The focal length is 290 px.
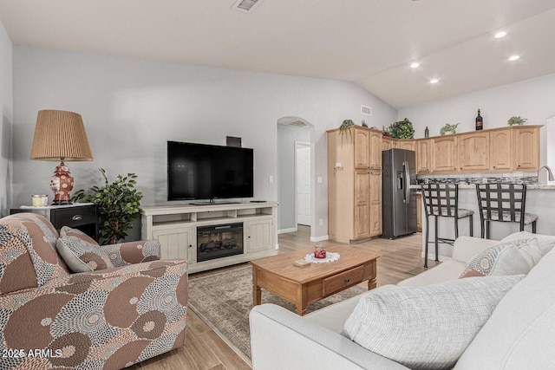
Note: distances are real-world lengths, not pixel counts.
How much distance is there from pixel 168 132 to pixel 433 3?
3.44 m

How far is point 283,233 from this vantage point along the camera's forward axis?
21.0ft

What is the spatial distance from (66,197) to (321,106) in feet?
13.9

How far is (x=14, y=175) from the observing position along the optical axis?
302cm

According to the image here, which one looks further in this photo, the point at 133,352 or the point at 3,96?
the point at 3,96

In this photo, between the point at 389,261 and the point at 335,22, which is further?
the point at 389,261

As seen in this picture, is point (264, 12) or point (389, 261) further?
point (389, 261)

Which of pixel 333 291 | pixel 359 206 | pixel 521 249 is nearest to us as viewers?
pixel 521 249

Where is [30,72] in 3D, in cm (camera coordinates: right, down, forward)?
(-266, -122, 310)

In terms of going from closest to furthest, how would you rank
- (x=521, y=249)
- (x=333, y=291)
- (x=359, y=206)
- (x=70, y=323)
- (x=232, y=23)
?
(x=521, y=249), (x=70, y=323), (x=333, y=291), (x=232, y=23), (x=359, y=206)

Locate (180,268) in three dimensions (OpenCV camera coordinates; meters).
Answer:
(-0.60, 0.52, 1.79)

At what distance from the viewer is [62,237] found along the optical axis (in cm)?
165

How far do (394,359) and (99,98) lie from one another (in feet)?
12.9

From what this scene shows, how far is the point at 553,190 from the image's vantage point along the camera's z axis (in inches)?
116

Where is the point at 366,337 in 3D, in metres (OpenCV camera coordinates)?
(0.23, 0.39, 0.74)

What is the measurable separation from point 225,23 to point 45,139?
6.74 ft

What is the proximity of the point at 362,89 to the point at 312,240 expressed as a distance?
332cm

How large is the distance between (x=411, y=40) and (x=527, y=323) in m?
4.20

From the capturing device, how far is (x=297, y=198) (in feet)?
24.4

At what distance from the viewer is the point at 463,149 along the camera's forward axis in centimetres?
585

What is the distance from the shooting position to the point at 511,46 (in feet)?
14.0

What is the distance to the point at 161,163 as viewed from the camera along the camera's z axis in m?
3.82

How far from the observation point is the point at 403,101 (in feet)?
21.7
